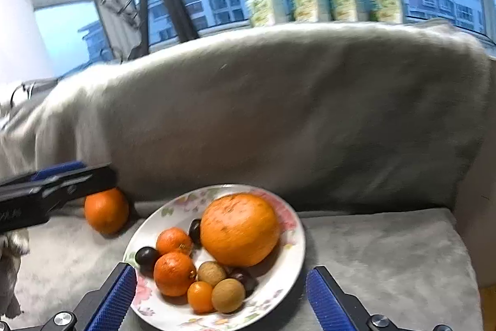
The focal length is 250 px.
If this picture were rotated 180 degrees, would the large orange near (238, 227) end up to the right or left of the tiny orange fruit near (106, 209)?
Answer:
left
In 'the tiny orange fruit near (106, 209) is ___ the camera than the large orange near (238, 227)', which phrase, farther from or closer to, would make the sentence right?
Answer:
farther from
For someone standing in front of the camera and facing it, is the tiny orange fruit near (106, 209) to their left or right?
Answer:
right
